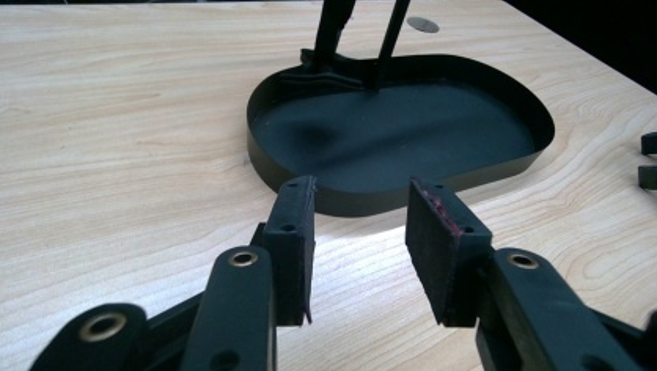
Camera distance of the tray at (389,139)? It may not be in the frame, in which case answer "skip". around 311 mm
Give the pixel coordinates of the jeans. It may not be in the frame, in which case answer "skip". skip
